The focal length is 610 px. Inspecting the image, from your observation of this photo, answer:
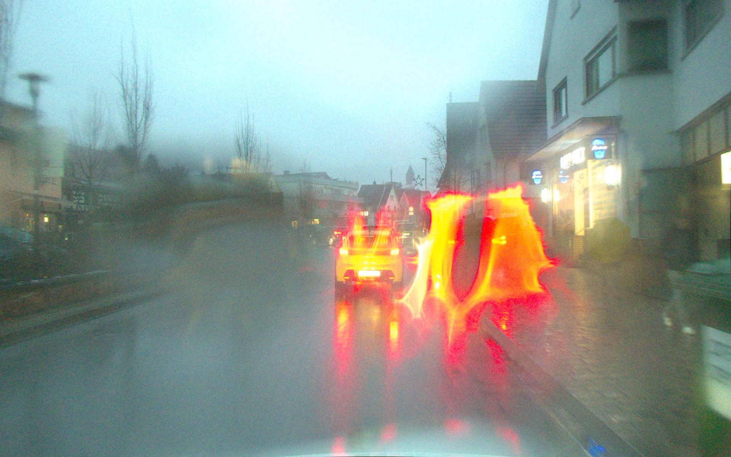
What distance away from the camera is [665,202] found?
13.9 meters

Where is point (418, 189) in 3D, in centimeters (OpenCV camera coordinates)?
(598, -418, 7744)

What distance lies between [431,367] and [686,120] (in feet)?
32.9

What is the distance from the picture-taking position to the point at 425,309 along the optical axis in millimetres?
11557

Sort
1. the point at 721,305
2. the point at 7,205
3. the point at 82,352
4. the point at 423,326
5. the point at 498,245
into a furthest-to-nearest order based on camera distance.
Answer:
1. the point at 7,205
2. the point at 498,245
3. the point at 423,326
4. the point at 82,352
5. the point at 721,305

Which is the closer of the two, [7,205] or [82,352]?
[82,352]

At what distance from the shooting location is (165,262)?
616 inches

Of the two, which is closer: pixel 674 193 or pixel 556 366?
pixel 556 366

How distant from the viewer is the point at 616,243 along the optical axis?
39.7ft

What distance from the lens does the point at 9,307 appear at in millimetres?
9054

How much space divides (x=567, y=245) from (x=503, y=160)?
15.2 m

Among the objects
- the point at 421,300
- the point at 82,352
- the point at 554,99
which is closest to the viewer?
the point at 82,352

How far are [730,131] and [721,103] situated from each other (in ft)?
2.98

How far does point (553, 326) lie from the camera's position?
30.3 feet

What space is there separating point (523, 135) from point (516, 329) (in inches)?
1118

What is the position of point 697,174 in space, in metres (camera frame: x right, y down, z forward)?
(7.65, -1.12, 14.43)

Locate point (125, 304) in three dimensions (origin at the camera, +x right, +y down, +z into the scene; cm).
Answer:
(-458, 142, 1145)

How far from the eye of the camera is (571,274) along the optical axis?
663 inches

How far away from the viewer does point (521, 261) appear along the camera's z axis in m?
18.5

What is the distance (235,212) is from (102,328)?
4947 cm

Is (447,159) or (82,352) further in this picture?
(447,159)

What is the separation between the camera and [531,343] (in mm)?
8001

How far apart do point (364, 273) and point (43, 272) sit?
6730 millimetres
